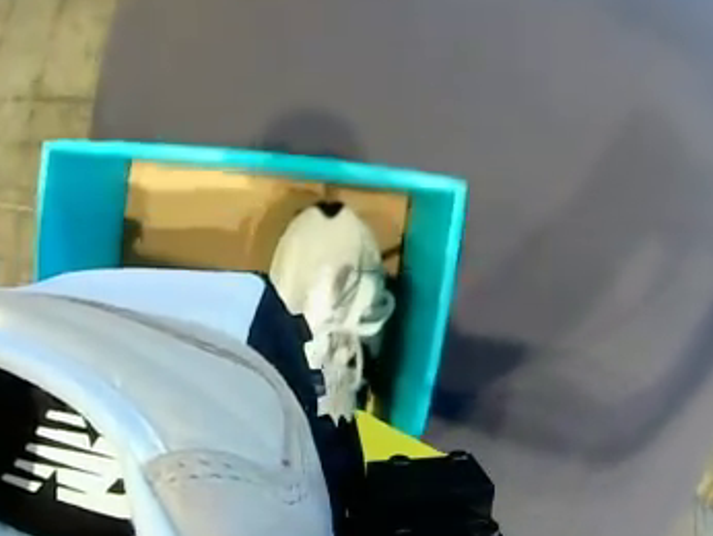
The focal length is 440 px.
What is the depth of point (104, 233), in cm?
37.2
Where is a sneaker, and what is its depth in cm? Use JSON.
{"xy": [328, 277], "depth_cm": 33.8}
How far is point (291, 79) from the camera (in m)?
0.400
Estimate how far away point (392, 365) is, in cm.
38.5
